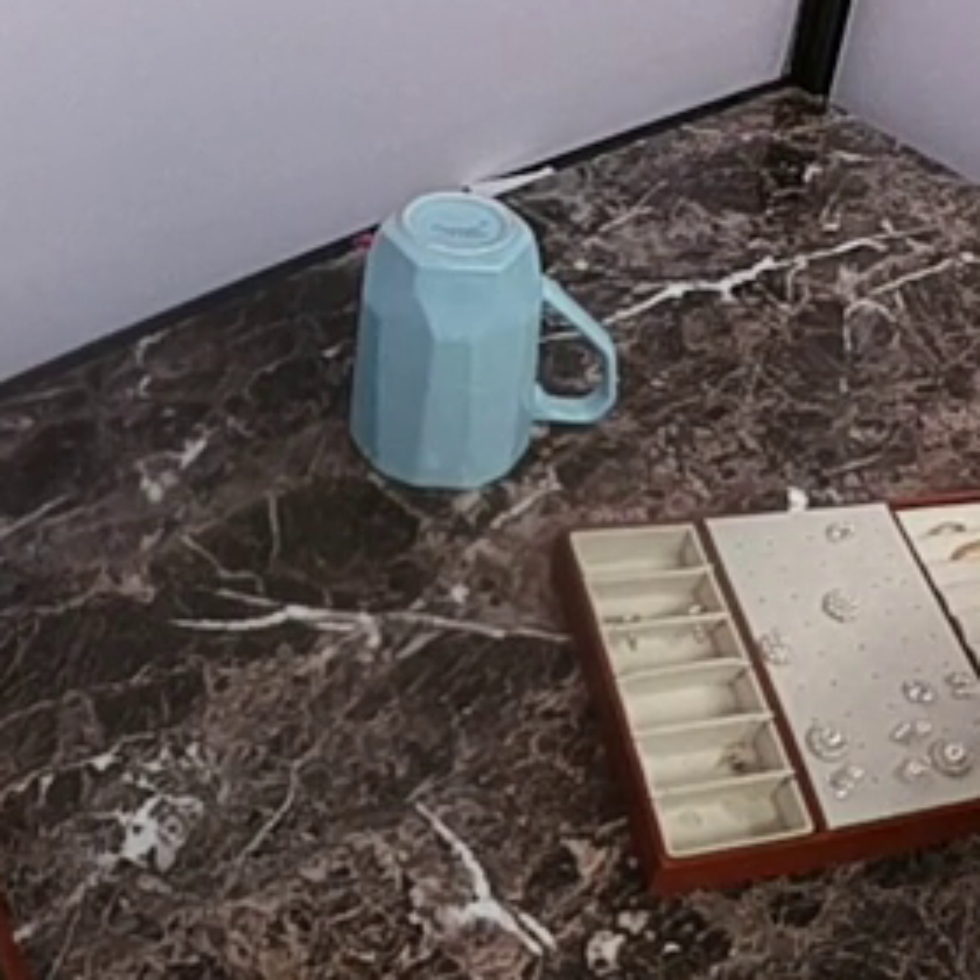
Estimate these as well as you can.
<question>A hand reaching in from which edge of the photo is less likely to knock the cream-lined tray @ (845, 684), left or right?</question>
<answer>left</answer>
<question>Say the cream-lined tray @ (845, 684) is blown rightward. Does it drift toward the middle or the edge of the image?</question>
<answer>the edge</answer>
